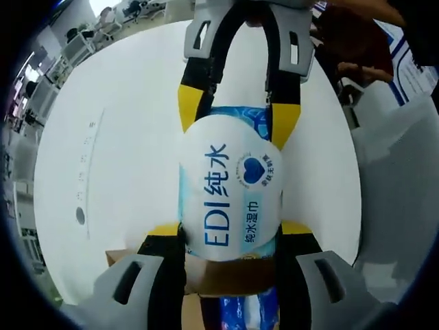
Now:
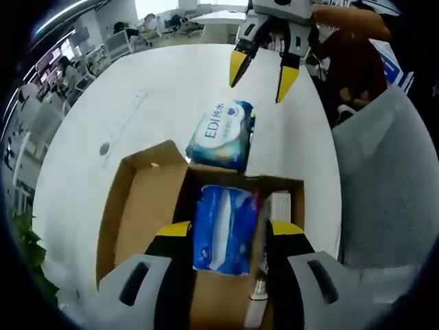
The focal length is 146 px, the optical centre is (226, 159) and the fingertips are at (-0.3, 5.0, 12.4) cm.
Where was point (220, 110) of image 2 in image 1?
[222, 169]
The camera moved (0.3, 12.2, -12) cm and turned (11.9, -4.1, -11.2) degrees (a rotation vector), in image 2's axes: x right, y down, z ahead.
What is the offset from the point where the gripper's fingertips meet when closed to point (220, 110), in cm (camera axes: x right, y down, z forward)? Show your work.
Same point in image 1: (222, 169)
Lens distortion: small
With the camera's turn undone = (222, 169) rotated by (-11.9, 4.1, 11.2) degrees = (227, 200)
Parallax in y = 200 − 110 = 90 px
Pixels from centre = 200 − 159 = 41 px
Depth = (focal length × move down − pixels from centre × move ahead) / parallax = (146 × 12.2 − 41 × (-12)) / 90 = (1781.2 − (-492)) / 90 = 2273.2 / 90 = 25.3 cm
Right of the camera ≈ -1.0 cm
Down from the camera ≈ -8.8 cm
Offset = (right, down, depth) − fingertips = (-1.0, -8.8, 25.3) − (-0.3, 5.0, 12.4) = (-0.7, -13.8, 12.9) cm
If I closed now, would that point be between the fingertips? no
